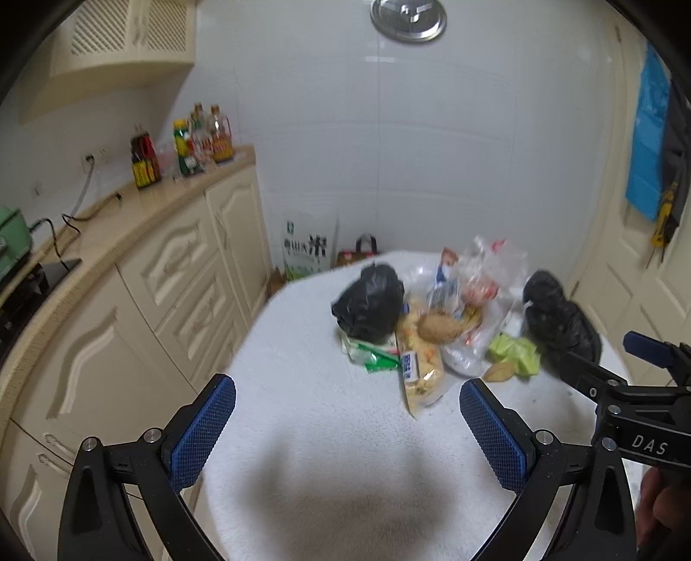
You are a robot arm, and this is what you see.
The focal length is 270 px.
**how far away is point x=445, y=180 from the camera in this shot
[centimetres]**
About 97 centimetres

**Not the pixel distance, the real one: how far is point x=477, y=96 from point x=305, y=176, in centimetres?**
About 82 centimetres

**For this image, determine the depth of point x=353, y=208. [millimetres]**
About 1182 millimetres

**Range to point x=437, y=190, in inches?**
About 40 inches

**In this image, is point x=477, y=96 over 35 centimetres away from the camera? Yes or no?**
Yes

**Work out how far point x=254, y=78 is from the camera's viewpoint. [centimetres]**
About 88 centimetres

